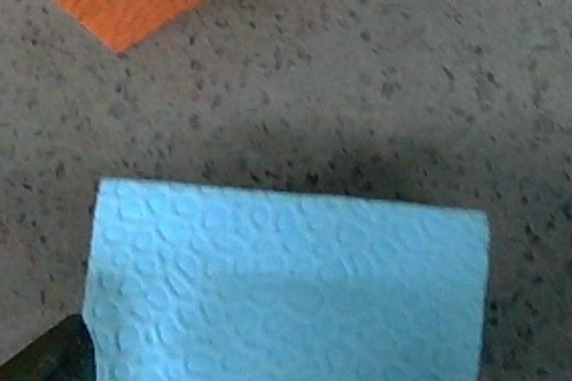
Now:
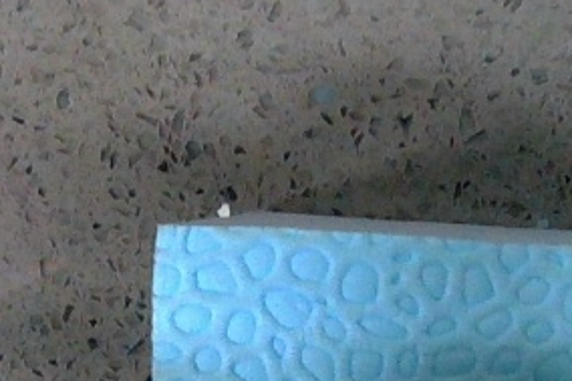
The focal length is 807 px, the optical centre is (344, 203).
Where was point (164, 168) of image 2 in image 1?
hidden
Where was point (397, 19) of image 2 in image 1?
[304, 105]
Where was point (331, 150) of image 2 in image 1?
hidden
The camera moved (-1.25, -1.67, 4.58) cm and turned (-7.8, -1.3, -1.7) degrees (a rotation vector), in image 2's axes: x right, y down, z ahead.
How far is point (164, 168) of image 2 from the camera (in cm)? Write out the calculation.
In image 1: hidden, so can't triangulate
Depth by eye ~ 13.3 cm
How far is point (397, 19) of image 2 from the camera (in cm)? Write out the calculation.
In image 1: (304, 105)
Lens distortion: small
Without the rotation = (304, 105) rotated by (7.8, 1.3, 1.7) degrees = (326, -10)
Disparity in x = 326 - 397 = -71 px
Pixels from centre = 326 - 344 = -18 px
Depth = (focal length * move right - pixels from centre * move ahead) / disparity = (807 * (-1.25) - (-18) * 4.58) / (-71) = (-1008.75 - (-82.44)) / (-71) = -926.31 / (-71) = 13.0 cm
